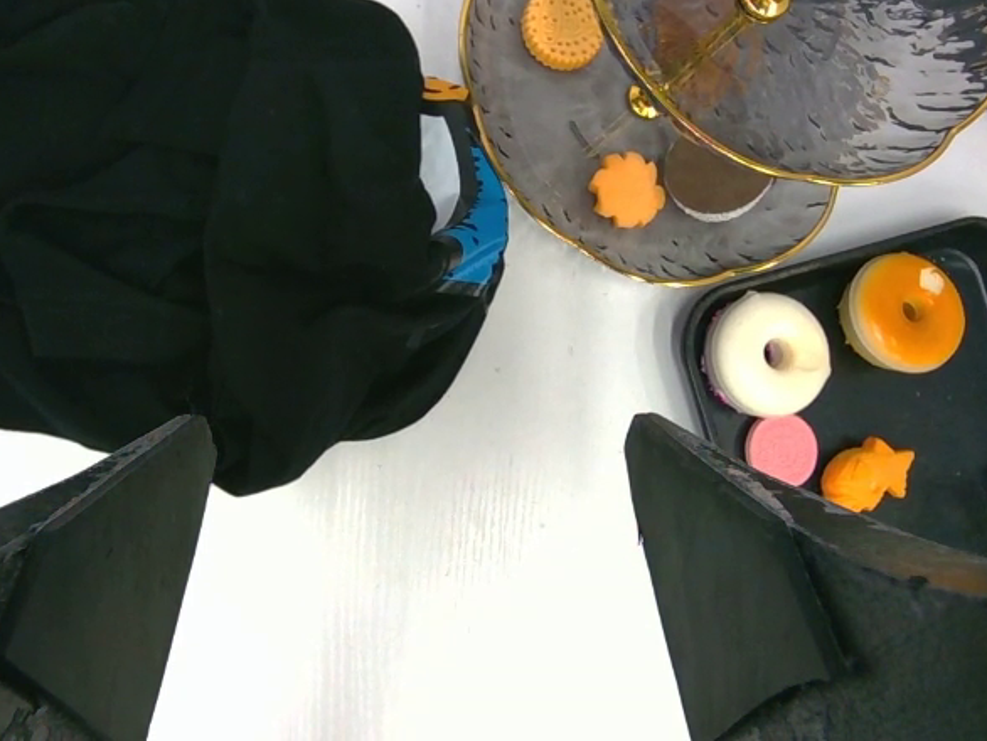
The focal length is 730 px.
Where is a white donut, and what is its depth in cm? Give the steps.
Pixel: (765, 349)
Opposite edges: (704, 354), (829, 354)
Apparent span = 829 - 704 = 125 px
Physical span ≈ 6.9 cm
Distance from the camera = focal length · physical span / apparent span = 730 · 6.9 / 125 = 40.3 cm
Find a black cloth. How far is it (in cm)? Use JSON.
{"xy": [181, 261], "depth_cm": 32.4}
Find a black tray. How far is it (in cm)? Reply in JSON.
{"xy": [979, 413], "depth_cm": 44.8}
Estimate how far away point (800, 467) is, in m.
0.415
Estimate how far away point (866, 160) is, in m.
0.287
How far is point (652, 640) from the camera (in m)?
0.397
